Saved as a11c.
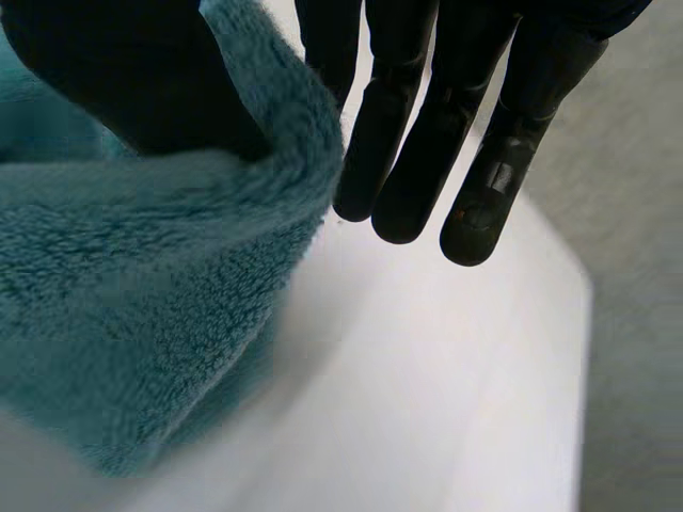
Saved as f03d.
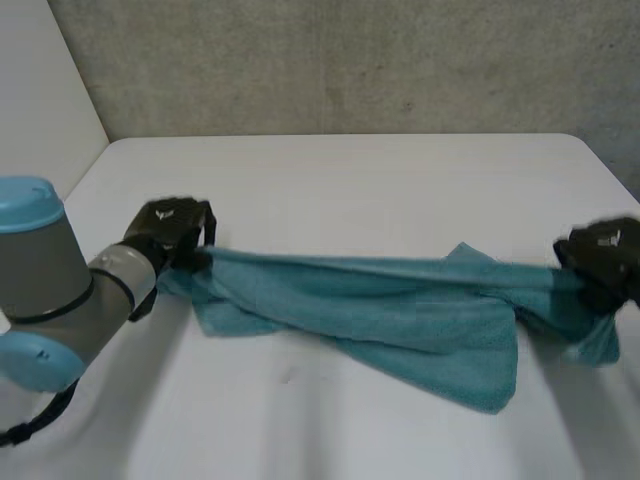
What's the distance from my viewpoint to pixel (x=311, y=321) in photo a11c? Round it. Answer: approximately 27 cm
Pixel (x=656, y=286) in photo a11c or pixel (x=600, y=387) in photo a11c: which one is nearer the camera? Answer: pixel (x=656, y=286) in photo a11c
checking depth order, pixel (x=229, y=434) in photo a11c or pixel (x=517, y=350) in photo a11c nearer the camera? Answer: pixel (x=229, y=434) in photo a11c
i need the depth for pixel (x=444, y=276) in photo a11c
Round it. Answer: approximately 39 cm
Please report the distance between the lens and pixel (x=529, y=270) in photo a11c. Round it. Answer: approximately 52 cm
